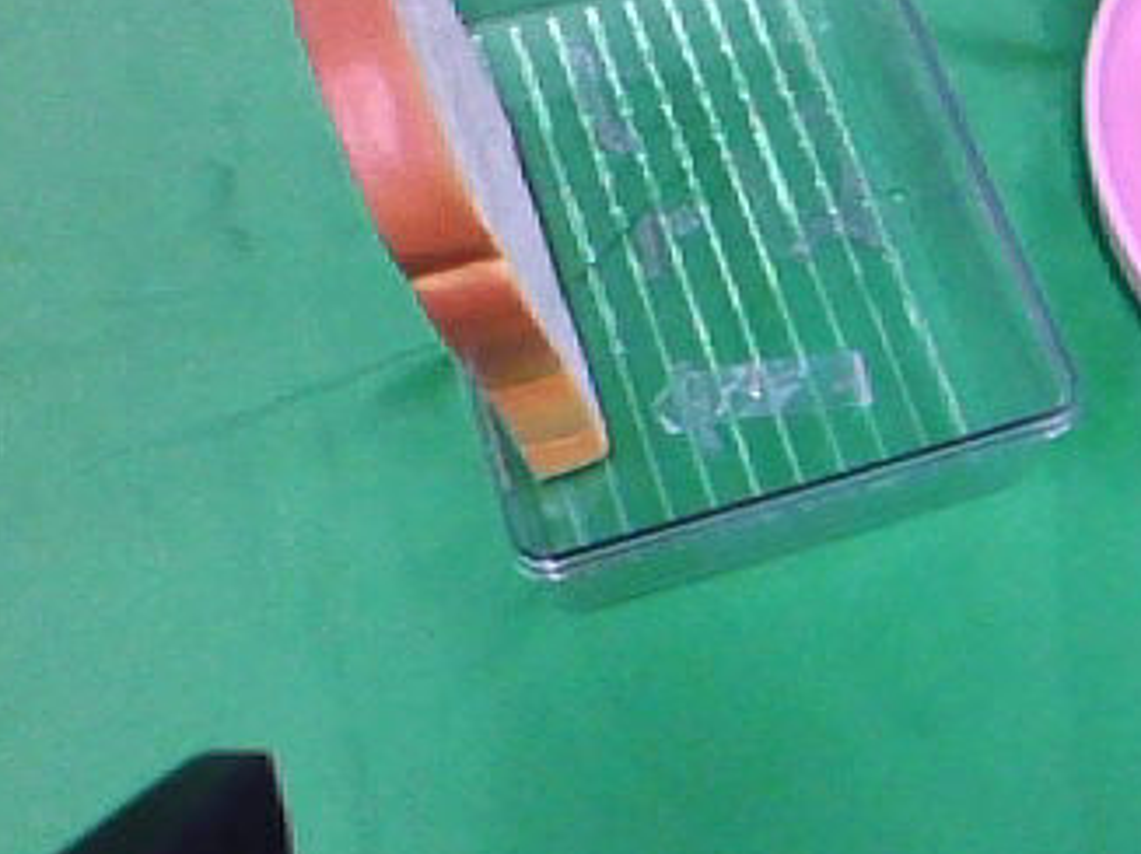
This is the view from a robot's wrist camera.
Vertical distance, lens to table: 39.8 centimetres.
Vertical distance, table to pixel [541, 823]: 0.0 centimetres.
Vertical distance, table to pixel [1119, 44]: 1.9 centimetres.
